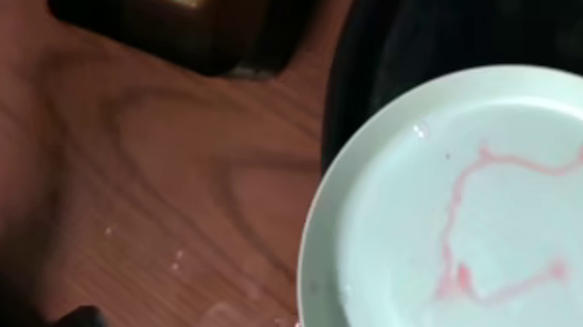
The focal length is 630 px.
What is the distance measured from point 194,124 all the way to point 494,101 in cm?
19.8

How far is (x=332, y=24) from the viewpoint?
35.5 centimetres

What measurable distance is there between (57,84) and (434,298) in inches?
13.11

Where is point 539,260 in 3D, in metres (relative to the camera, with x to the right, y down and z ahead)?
(0.111, 0.044, 0.271)

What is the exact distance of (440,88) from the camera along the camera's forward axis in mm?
286

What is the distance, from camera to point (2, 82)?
0.529 metres

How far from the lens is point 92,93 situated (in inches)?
18.39

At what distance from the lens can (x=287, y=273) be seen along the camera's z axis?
35.7 cm

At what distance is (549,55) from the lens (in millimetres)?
277

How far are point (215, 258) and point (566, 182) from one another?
0.688 feet

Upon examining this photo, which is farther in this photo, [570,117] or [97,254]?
[97,254]

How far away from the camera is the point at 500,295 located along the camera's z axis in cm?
27.7

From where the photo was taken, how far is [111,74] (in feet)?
1.500

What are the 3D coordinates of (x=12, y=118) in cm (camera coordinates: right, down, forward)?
(-20.9, -3.5, 51.7)

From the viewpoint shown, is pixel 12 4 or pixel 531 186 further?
pixel 12 4

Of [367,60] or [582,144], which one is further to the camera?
[367,60]

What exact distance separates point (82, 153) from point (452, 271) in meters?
0.287

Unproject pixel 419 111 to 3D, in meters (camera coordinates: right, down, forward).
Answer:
(0.061, -0.025, 0.293)

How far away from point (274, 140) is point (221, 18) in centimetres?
8.7

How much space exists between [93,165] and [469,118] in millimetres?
276

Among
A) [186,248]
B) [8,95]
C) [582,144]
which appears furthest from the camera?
[8,95]

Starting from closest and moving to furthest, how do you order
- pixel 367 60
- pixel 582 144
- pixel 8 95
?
pixel 582 144 → pixel 367 60 → pixel 8 95

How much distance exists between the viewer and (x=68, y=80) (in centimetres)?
48.4
